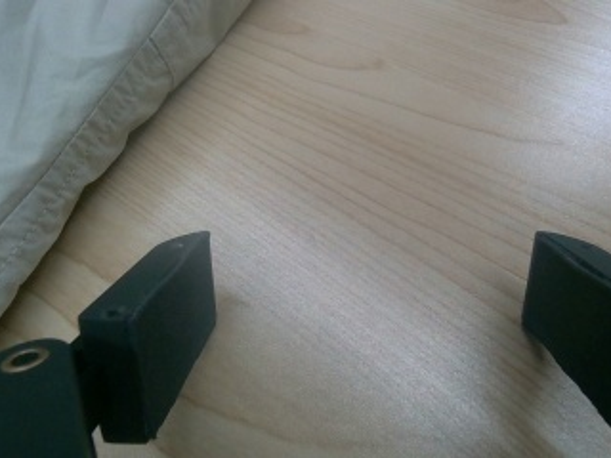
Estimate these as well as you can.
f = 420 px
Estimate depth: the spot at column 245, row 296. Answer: 10.7 centimetres
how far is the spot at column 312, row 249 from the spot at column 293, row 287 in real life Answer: 1.2 centimetres
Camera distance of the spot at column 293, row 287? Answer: 10.7 centimetres
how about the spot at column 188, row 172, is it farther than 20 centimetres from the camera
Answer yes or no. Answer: No
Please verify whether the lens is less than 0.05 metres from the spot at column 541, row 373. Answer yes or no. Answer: No
